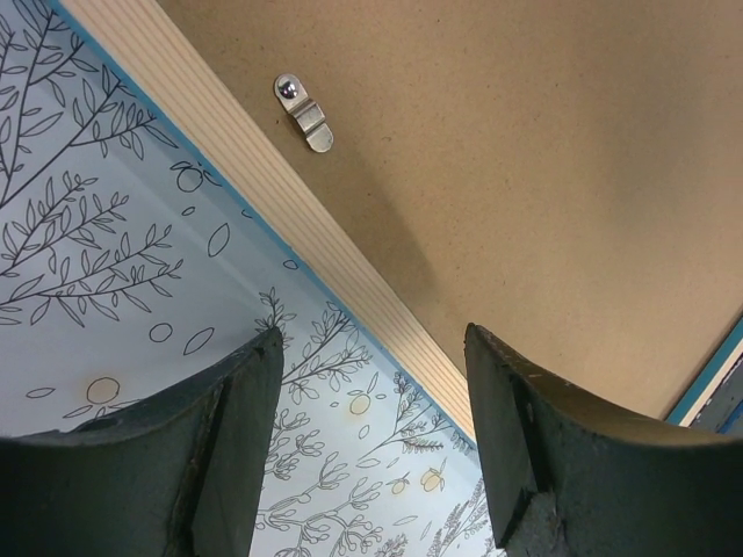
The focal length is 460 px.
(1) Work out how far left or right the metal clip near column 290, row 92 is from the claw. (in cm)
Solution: Left: 2.1 cm.
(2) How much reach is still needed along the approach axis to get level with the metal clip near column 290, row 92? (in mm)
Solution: 35 mm.
